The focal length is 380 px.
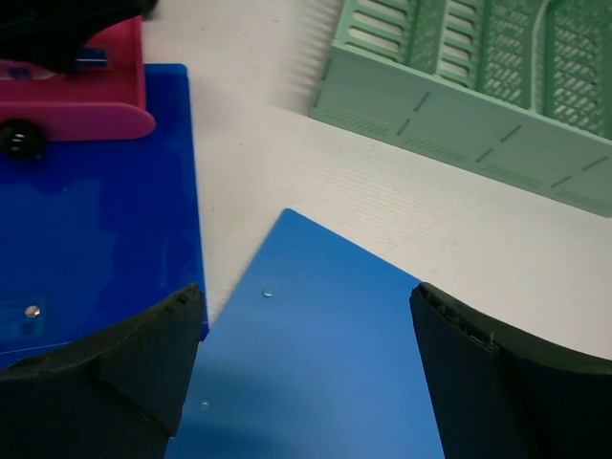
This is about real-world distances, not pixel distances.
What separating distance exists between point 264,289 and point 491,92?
11.90 inches

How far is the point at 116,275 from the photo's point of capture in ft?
0.881

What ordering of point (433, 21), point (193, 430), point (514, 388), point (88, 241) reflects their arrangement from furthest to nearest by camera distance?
point (433, 21) > point (88, 241) > point (193, 430) > point (514, 388)

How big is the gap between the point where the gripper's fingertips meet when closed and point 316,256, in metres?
0.152

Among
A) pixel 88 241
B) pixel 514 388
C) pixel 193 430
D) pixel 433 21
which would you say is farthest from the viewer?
pixel 433 21

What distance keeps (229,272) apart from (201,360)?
0.222ft

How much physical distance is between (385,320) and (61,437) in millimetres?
253

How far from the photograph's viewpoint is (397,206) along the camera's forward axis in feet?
1.098

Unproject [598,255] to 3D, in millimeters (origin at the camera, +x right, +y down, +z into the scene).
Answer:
(279, 23, 361)

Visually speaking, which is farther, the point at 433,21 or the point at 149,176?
the point at 433,21

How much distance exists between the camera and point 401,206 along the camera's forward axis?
0.335m

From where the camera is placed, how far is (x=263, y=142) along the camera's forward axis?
329 mm

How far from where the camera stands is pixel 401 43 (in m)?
0.392

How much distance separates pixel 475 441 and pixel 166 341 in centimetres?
8.7

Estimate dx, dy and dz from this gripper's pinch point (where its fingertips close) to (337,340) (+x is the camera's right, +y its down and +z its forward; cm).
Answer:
(2.2, 5.7, 13.0)

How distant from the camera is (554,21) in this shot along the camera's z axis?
43.4cm

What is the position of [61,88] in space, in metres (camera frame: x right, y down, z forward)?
(-0.201, -0.116, 0.299)

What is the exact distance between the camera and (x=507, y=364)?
7.7 centimetres

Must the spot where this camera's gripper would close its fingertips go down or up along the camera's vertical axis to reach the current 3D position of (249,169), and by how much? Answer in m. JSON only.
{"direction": "up", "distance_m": 0.076}

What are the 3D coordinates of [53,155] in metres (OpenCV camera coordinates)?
(-0.199, -0.059, 0.288)

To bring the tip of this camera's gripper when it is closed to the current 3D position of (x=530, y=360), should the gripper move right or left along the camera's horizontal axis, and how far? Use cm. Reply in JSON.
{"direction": "right", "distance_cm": 4.4}

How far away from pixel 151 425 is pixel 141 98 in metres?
0.253

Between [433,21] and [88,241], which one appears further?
[433,21]

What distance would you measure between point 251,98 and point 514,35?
0.304 metres

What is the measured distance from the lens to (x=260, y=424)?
0.819 ft

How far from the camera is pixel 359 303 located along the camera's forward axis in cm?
29.4

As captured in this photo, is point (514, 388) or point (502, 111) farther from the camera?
point (502, 111)
